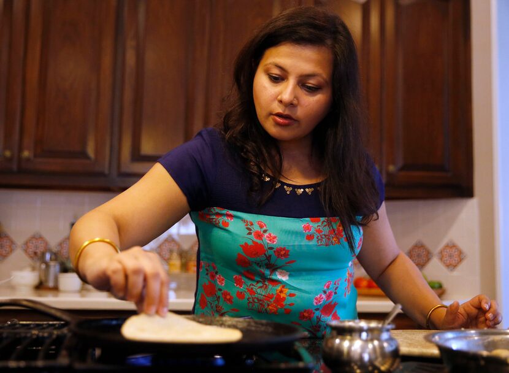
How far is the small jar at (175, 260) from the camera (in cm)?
288.1
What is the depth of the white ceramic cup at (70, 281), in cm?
261.9
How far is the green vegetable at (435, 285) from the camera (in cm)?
281.5
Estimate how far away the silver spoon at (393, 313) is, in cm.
82.7
